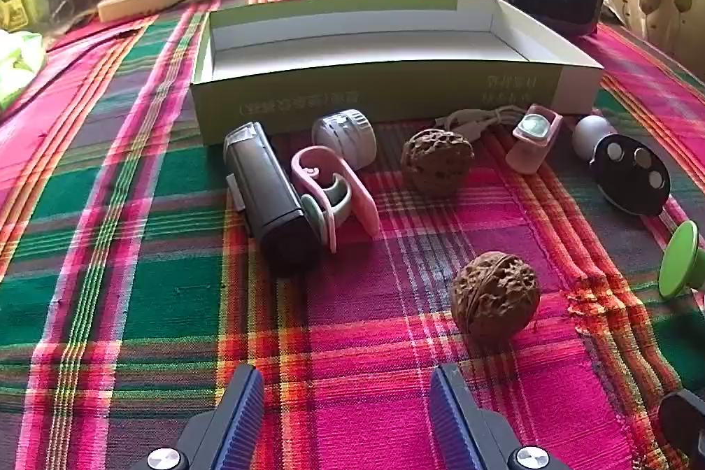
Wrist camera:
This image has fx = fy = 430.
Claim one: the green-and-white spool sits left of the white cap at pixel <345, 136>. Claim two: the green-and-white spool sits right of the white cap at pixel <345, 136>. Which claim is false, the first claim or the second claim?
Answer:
The first claim.
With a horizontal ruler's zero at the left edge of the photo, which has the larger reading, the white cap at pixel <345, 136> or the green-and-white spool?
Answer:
The green-and-white spool.
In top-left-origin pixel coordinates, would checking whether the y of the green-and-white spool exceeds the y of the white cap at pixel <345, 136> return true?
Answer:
Yes.
